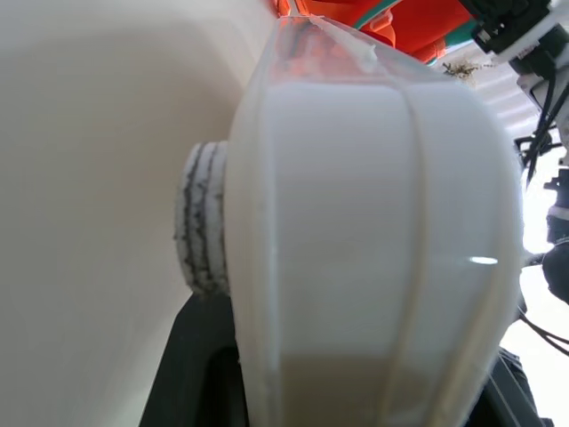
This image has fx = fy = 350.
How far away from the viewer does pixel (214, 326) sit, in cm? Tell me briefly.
About 6.6 cm.
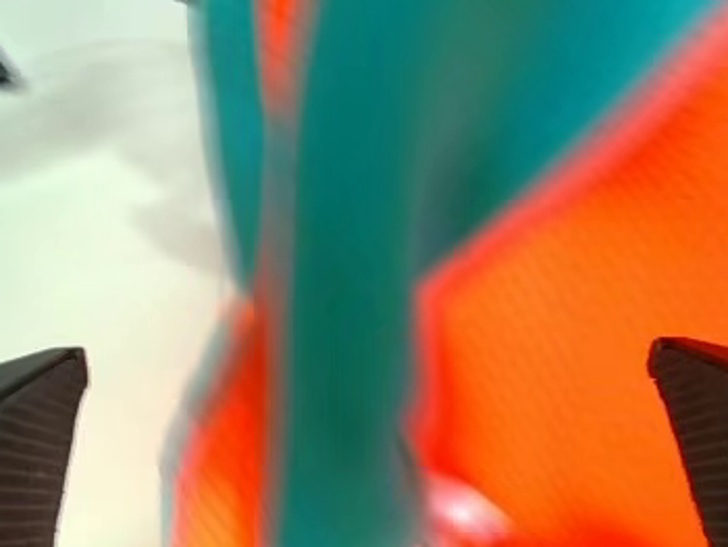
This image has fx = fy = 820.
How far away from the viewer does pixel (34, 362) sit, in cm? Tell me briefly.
About 9.2 cm.
